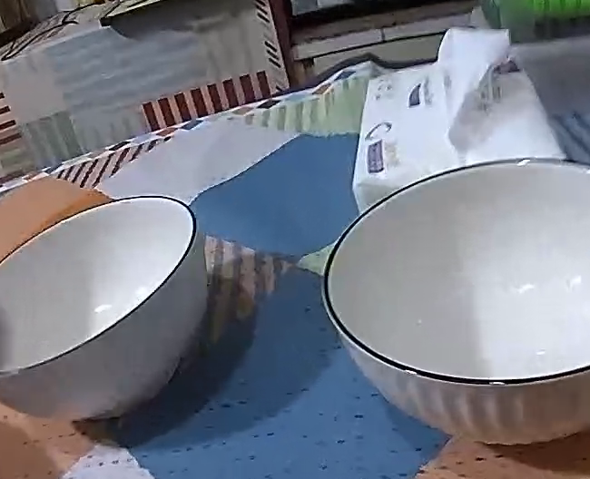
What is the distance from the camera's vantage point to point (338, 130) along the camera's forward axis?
47.1 cm

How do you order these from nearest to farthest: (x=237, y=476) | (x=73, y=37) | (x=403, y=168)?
(x=237, y=476), (x=403, y=168), (x=73, y=37)

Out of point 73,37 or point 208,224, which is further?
point 73,37

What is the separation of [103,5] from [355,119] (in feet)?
3.718

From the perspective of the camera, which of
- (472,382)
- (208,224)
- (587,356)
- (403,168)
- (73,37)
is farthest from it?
(73,37)

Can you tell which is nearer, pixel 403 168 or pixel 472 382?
pixel 472 382

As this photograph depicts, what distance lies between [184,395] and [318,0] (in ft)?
3.691

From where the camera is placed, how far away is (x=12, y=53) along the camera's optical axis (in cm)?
129.8

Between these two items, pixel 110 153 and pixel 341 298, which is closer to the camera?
pixel 341 298

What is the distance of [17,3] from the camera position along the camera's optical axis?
4.938ft

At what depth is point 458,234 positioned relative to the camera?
0.255 meters

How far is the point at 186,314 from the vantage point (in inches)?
10.33

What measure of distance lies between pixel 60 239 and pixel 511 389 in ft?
0.799

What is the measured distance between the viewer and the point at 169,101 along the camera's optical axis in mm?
1299

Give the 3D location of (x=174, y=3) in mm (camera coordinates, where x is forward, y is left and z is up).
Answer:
(1197, 227, 442)

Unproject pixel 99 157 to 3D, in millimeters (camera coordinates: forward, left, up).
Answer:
(579, 171, 75)

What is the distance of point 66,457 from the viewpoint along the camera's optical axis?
0.272 meters

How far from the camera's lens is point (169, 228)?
0.306 m

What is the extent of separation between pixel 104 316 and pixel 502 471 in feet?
0.683

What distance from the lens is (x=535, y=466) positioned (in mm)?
203

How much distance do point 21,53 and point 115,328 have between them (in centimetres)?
120.0

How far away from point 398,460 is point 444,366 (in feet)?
0.127

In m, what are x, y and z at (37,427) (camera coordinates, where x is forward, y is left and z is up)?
(0.296, 0.123, -0.084)
